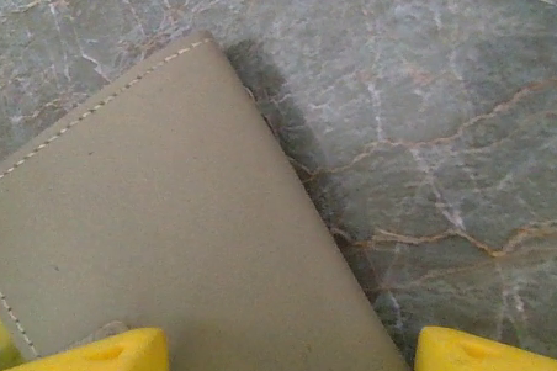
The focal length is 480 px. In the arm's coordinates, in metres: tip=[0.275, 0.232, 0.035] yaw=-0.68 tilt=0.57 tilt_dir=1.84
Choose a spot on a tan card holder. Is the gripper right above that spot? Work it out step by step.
Tan card holder: at (175, 271)
Going straight down, the gripper lands at: (292, 348)
Error right in the image ≈ -0.024 m
Error up in the image ≈ 0.014 m
Image right, in the arm's axes = (cos(yaw), sin(yaw)) = (cos(-0.68), sin(-0.68)) = (0.778, -0.629)
Image up, in the arm's axes = (-sin(yaw), cos(yaw)) = (0.629, 0.778)
Move = error right × image right + error up × image up = -0.024 × (0.778, -0.629) + 0.014 × (0.629, 0.778) = (-0.010, 0.026) m
Target = tip + move = (0.275, 0.232) + (-0.010, 0.026) = (0.265, 0.258) m
Length of the move = √((-0.010)² + 0.026²) = 0.028 m
Lined up (within 0.02 m)? 0.028 ≥ 0.02, so no
